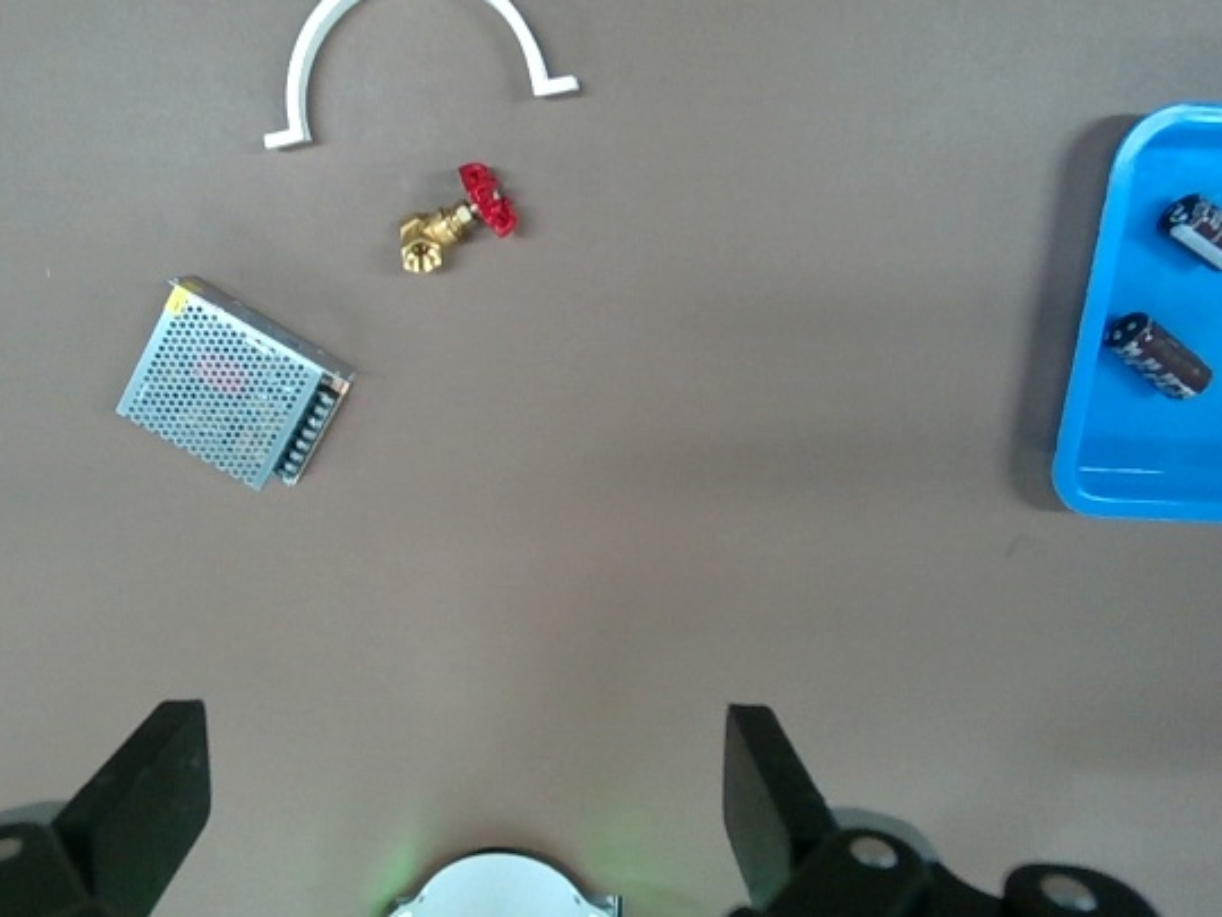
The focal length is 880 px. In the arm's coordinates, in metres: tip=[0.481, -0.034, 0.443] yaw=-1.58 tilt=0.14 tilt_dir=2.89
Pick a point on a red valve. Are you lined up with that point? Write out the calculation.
Red valve: pixel (496, 209)
Where the gripper would land: (526, 367)
Error right in the picture ≈ -0.015 m
Error up in the picture ≈ 0.106 m
Picture right, in the arm's axes = (cos(yaw), sin(yaw)) = (cos(-1.58), sin(-1.58)) = (-0.009, -1.000)
Picture up, in the arm's axes = (-sin(yaw), cos(yaw)) = (1.000, -0.009)
Move = error right × picture right + error up × picture up = -0.015 × (-0.009, -1.000) + 0.106 × (1.000, -0.009) = (0.106, 0.014) m
New position = tip + move = (0.481, -0.034) + (0.106, 0.014) = (0.587, -0.020) m
Distance to move = √(0.106² + 0.014²) = 0.107 m
Lined up (within 0.02 m)? 0.107 ≥ 0.02, so no
